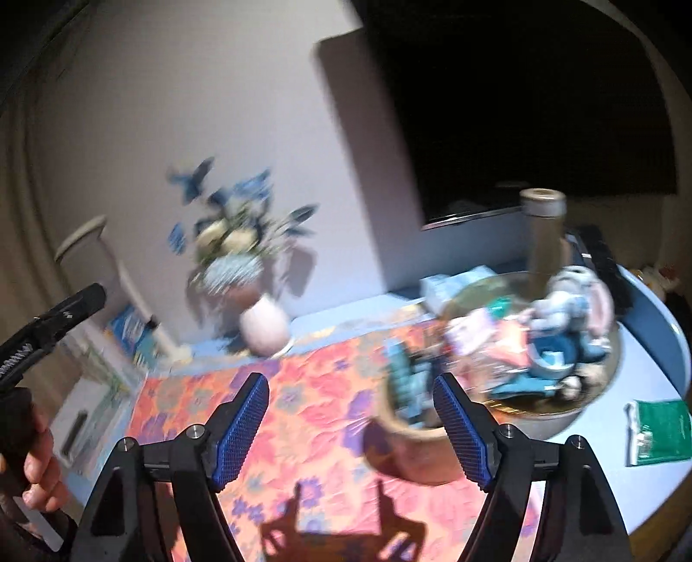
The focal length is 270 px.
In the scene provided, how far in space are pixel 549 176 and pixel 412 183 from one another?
0.27 metres

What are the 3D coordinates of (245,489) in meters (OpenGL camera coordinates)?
(-0.140, -0.246, -0.278)

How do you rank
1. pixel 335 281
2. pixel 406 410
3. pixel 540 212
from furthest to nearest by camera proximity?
pixel 335 281 → pixel 540 212 → pixel 406 410

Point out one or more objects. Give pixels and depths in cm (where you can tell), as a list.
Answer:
- blue table [666,342]
- ribbed glass plate [610,361]
- small wooden bowl [411,437]: 17.8 cm

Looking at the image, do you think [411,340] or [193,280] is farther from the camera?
[193,280]

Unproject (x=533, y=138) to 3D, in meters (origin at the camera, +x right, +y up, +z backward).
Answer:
(0.313, 0.285, -0.305)

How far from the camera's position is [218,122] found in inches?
15.23

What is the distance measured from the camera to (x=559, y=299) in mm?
239

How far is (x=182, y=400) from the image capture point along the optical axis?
46.9cm

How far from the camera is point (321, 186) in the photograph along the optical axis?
1.542ft

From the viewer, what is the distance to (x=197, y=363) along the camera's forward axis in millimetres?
575

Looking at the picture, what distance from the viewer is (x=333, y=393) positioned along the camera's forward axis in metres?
0.39

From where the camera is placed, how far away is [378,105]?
382mm

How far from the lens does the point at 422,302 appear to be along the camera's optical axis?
1.693 feet

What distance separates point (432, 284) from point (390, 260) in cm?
14.2

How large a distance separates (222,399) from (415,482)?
376 millimetres

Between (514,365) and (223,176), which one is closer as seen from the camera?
(514,365)

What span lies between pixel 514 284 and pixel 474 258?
16.4 centimetres
